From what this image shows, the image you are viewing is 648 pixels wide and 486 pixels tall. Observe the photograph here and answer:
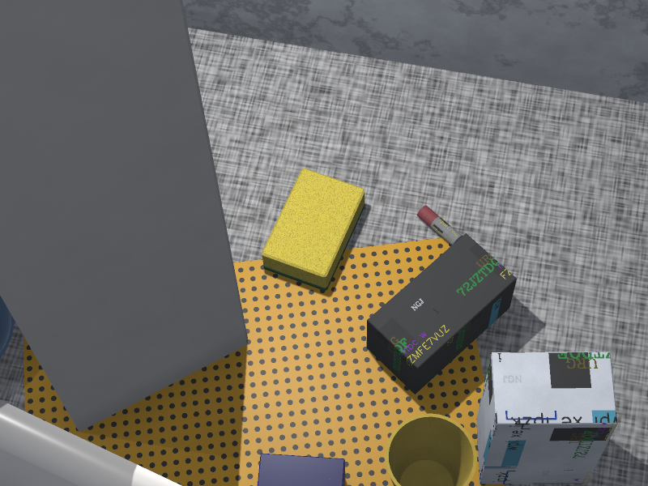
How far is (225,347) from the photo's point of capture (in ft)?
4.17

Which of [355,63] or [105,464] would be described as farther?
[355,63]

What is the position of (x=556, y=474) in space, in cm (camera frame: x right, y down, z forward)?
(20.9, 20.8, 119.5)

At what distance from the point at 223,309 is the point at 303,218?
0.523 feet

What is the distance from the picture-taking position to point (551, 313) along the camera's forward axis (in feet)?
4.27

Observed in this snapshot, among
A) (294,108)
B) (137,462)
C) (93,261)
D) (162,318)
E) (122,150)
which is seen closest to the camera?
(122,150)

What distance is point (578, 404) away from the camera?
108.0 centimetres

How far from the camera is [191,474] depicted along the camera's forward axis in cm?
123.4

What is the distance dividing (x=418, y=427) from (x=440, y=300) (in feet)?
0.41

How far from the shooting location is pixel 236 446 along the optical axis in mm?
1245

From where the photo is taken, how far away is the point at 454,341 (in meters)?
1.23

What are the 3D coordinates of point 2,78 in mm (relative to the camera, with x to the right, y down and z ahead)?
(-189, -97, 782)

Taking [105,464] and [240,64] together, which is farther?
[240,64]

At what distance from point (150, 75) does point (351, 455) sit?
51.0cm

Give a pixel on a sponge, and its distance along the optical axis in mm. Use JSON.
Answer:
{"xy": [313, 229], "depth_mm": 1309}

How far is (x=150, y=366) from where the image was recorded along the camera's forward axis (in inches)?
47.92

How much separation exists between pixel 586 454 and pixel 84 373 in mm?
441

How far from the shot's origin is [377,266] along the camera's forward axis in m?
1.33
